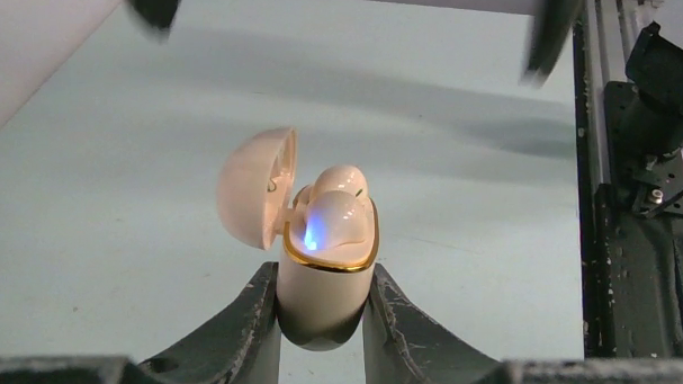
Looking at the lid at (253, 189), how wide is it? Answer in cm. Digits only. 1.8
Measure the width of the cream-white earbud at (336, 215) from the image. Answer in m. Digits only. 0.015
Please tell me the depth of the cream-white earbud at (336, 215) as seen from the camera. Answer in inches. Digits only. 4.4
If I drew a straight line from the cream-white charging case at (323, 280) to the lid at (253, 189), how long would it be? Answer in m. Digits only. 0.025
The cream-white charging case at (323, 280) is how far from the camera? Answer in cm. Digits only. 10.6
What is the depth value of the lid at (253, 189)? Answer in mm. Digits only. 107
